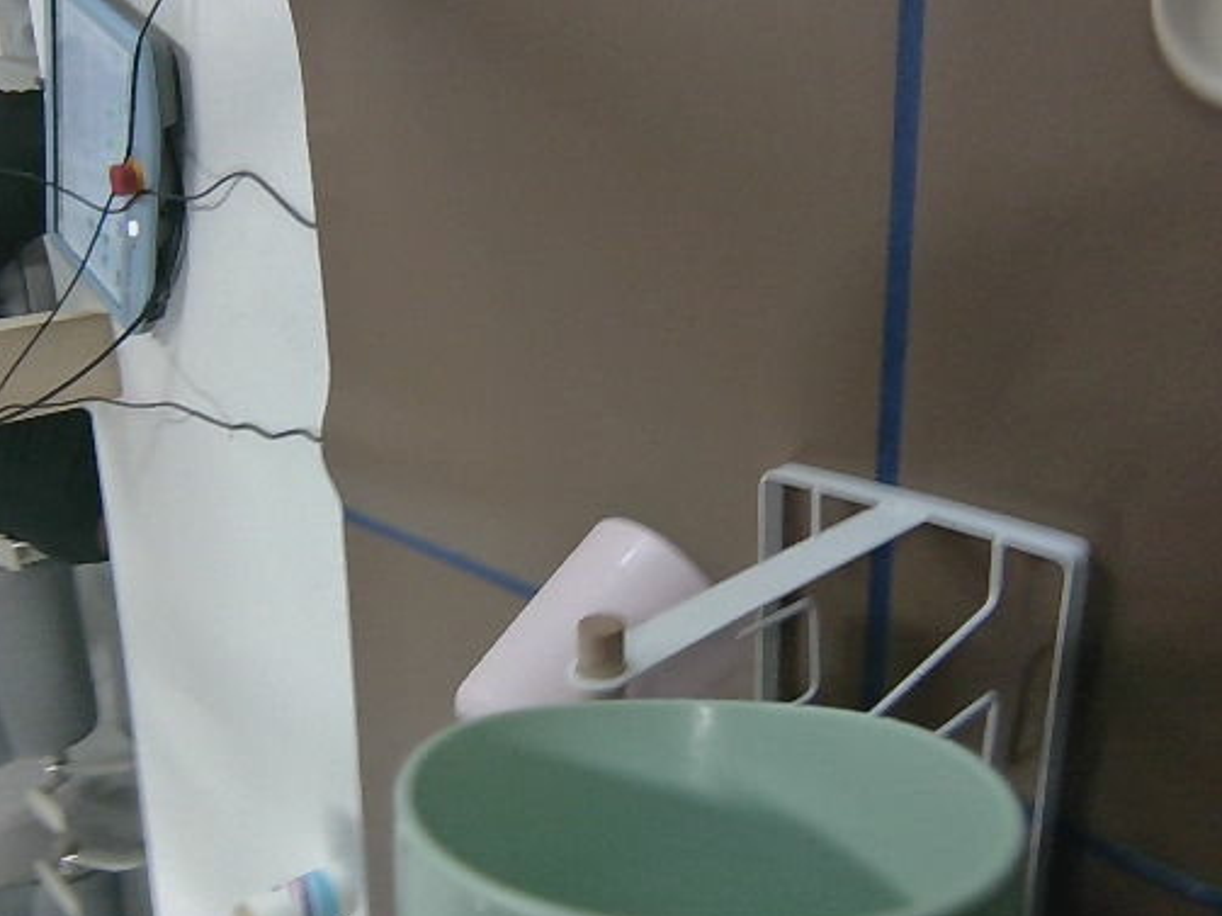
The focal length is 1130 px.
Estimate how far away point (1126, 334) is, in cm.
36.6
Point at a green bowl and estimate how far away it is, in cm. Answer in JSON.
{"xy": [598, 844], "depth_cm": 17.8}
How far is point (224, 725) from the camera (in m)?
1.22
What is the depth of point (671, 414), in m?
0.52
